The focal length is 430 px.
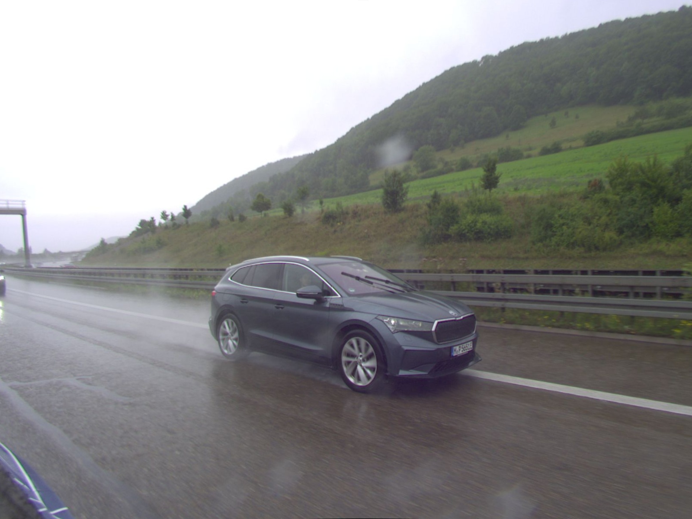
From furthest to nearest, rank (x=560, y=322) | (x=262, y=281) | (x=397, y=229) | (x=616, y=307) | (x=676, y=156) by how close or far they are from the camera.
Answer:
(x=397, y=229) → (x=676, y=156) → (x=560, y=322) → (x=616, y=307) → (x=262, y=281)

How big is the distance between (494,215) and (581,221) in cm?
816

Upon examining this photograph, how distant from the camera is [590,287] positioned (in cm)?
984

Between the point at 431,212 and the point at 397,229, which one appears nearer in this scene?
the point at 431,212

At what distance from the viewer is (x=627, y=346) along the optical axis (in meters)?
7.90

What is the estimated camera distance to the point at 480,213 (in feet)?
126

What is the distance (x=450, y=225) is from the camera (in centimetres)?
3982

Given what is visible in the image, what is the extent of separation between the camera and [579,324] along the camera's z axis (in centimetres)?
859

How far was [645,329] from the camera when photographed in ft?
25.6

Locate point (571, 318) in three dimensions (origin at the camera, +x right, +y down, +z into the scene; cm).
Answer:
(473, 119, 883)

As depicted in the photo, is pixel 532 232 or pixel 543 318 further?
pixel 532 232

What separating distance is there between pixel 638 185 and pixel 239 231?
64.4 metres

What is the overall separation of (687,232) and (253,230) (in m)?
62.1

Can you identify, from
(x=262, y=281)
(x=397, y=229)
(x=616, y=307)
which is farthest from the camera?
(x=397, y=229)

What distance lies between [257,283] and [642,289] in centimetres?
852

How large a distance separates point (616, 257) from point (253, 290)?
28.5 m

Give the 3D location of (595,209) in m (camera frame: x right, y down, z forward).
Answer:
(18.30, -3.59, 30.78)

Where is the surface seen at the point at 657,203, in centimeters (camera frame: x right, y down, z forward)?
(2133, -371, 2860)

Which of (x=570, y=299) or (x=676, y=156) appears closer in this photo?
(x=570, y=299)

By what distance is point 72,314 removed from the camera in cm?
1262

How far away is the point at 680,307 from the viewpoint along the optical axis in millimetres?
7371

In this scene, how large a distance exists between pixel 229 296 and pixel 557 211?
1263 inches

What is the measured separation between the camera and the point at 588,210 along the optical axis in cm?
3072
